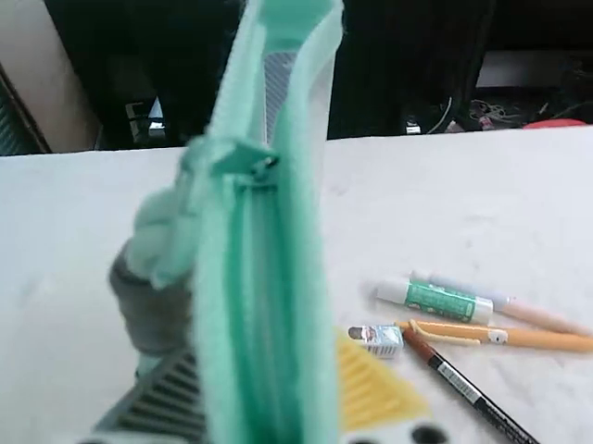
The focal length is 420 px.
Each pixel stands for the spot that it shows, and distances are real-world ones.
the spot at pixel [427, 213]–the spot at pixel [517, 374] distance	170 millimeters
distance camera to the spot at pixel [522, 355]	289 millimeters
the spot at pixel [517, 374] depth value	278 millimeters
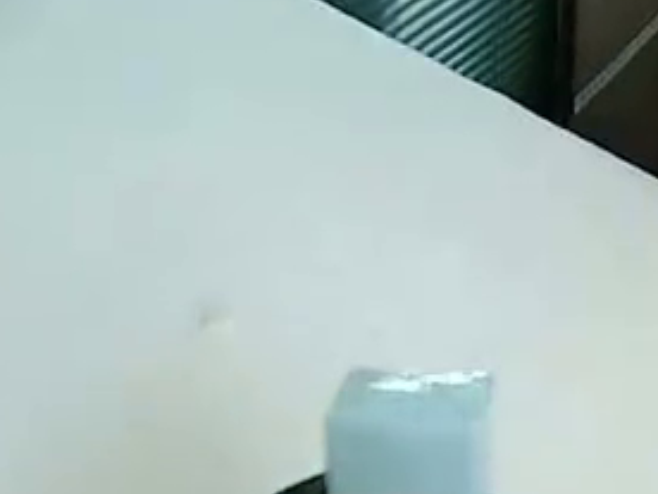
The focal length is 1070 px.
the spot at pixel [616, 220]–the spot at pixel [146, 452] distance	236 millimeters
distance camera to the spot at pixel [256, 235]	490 millimeters
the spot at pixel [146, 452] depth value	416 millimeters
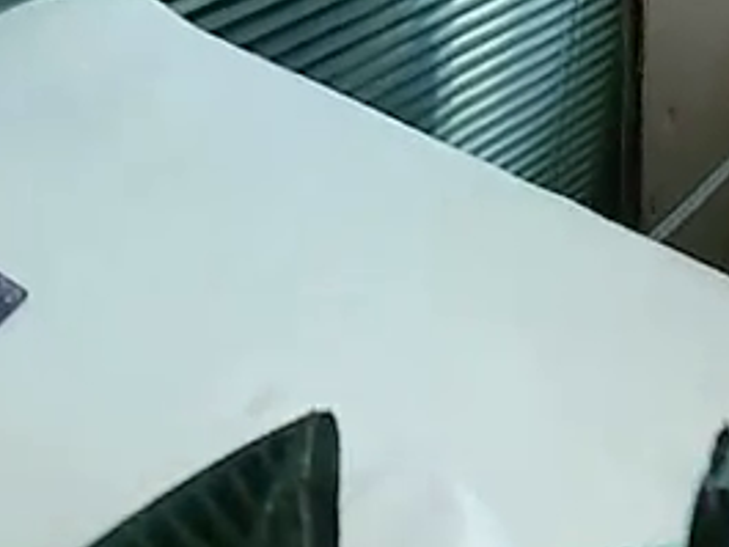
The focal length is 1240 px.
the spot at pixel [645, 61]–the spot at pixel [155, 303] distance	856 millimeters
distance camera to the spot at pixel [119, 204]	590 millimeters
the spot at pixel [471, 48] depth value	1149 millimeters
